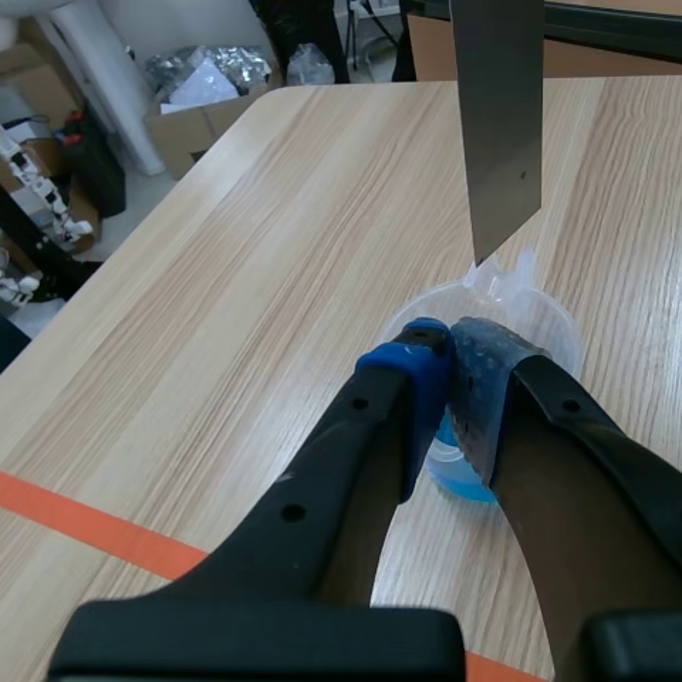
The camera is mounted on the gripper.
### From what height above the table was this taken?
About 281 mm.

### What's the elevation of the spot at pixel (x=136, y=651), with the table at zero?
About 242 mm.

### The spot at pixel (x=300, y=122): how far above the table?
About 0 mm.

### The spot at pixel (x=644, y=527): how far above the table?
About 218 mm.

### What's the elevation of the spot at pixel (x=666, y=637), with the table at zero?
About 233 mm.

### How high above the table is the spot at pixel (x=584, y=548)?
About 202 mm.

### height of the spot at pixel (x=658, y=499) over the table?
About 216 mm.

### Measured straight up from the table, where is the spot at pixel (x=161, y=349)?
About 0 mm.

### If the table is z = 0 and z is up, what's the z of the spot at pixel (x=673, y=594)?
About 219 mm.

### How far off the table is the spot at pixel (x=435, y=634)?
About 236 mm.

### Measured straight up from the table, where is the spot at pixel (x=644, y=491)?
About 216 mm.

